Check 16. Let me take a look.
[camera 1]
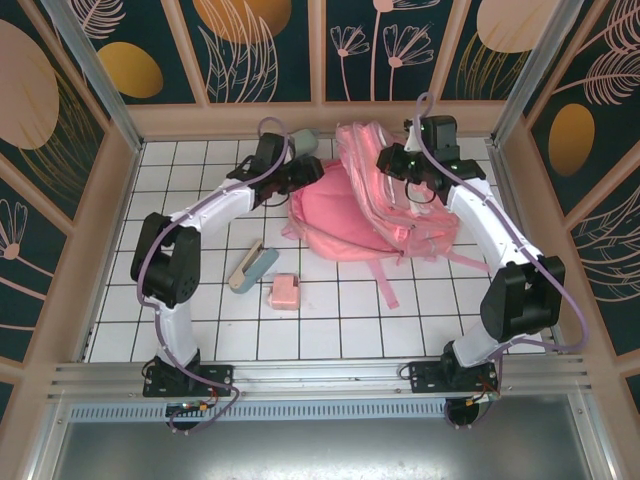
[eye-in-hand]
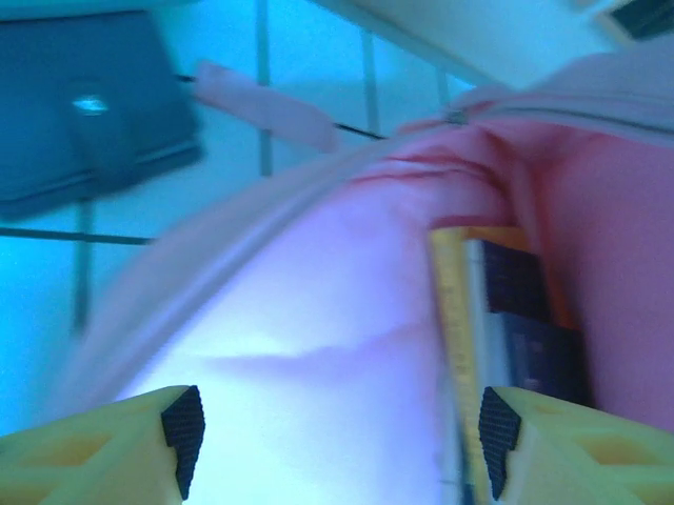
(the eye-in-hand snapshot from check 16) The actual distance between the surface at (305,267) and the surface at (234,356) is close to 6.9 cm.
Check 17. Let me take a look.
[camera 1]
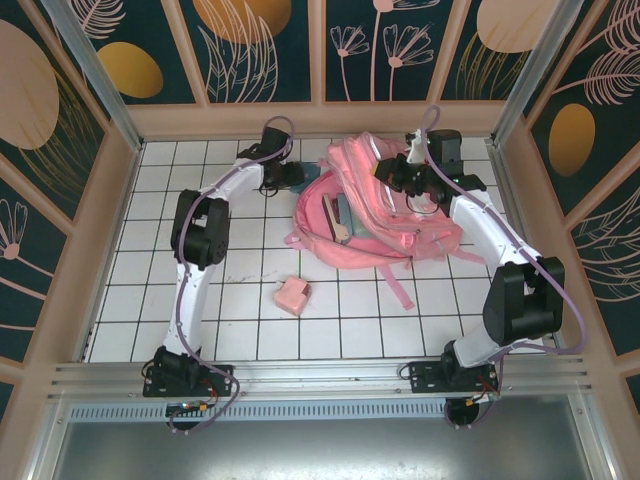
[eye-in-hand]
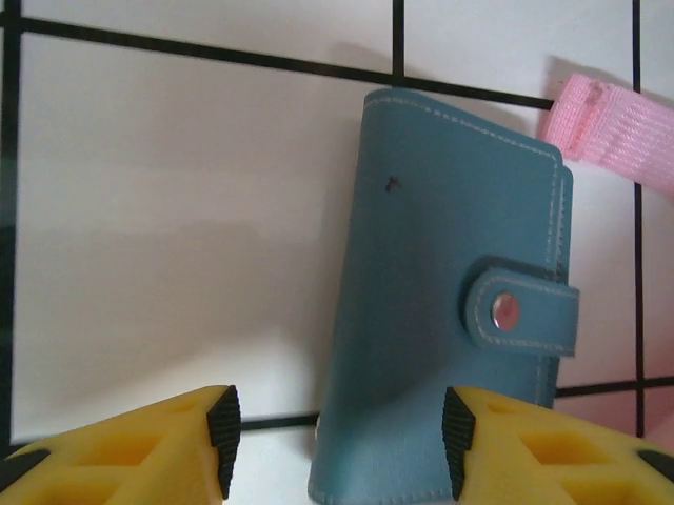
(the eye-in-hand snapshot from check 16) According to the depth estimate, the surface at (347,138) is 31.6 cm from the camera.
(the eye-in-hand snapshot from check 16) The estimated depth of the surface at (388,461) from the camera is 27.2 cm.
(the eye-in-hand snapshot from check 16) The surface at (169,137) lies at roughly 21.6 cm from the camera.
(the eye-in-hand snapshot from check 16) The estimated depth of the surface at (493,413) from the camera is 8.7 cm.
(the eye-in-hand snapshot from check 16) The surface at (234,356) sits 22.7 cm from the camera.
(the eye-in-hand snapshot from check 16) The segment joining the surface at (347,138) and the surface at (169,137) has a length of 14.1 cm.
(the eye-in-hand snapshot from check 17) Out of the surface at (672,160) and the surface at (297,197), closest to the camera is the surface at (297,197).
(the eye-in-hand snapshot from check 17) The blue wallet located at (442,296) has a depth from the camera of 10.9 cm.
